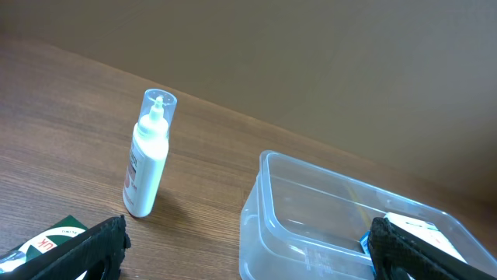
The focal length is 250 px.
What width must the gripper clear to close on the small white bottle at (149, 150)?
Answer: 0.034 metres
